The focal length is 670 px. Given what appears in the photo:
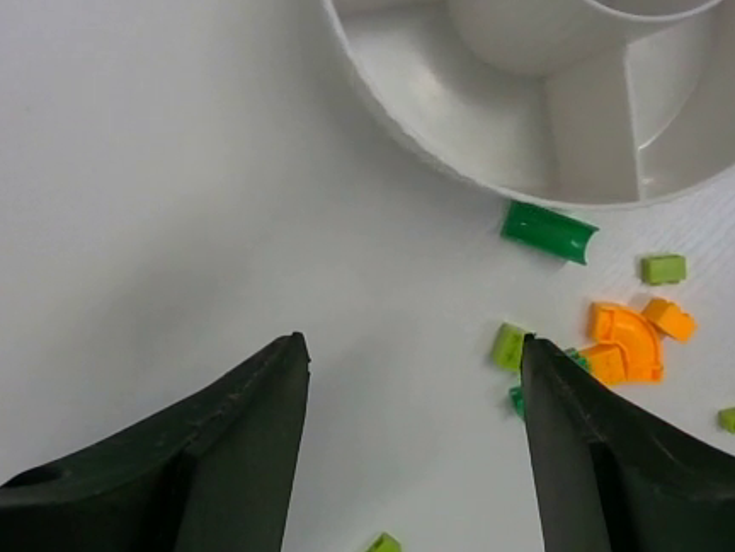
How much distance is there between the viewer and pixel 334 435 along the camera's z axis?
27.6cm

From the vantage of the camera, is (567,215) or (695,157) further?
(567,215)

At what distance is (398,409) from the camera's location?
0.902 ft

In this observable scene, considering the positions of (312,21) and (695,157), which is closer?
(695,157)

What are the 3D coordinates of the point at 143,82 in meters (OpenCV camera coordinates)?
(-0.081, -0.070, 0.251)

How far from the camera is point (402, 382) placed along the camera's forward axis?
273mm

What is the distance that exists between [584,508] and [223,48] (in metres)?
0.215

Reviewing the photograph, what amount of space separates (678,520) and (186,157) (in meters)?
0.233

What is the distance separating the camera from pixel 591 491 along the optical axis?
81mm

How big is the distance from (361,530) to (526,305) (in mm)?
117

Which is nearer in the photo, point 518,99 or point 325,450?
point 518,99

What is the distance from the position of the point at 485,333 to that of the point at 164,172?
0.455 ft

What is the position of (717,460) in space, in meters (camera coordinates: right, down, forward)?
(0.041, 0.022, 0.075)

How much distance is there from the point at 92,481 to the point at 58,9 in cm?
22.1

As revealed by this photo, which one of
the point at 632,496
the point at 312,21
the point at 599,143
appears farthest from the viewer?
the point at 312,21

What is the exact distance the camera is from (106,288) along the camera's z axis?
263 millimetres

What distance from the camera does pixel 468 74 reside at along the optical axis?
0.252 metres

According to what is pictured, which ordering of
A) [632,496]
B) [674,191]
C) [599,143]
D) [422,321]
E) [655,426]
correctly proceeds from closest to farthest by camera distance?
[632,496], [655,426], [674,191], [599,143], [422,321]

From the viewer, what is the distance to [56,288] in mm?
262

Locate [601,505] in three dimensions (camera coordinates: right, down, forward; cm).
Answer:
(2.7, 2.7, 7.6)

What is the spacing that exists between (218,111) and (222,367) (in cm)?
9.8

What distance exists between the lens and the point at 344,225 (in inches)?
10.31

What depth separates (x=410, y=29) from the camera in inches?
9.68
